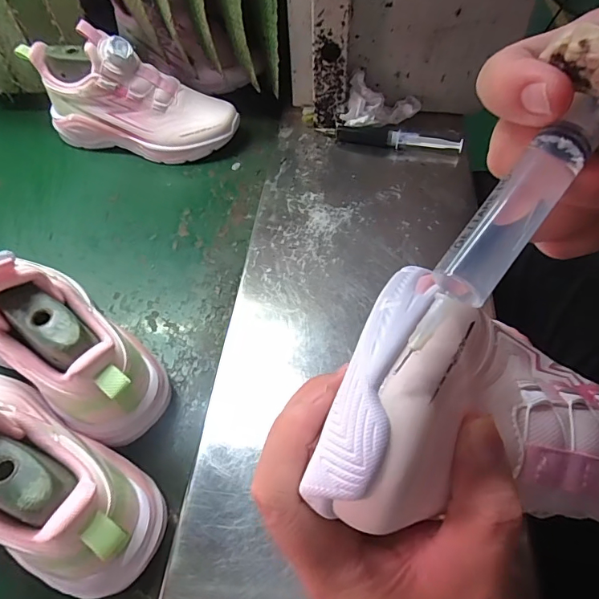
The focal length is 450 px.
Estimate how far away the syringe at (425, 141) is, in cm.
54.2
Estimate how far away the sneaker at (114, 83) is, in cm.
56.1
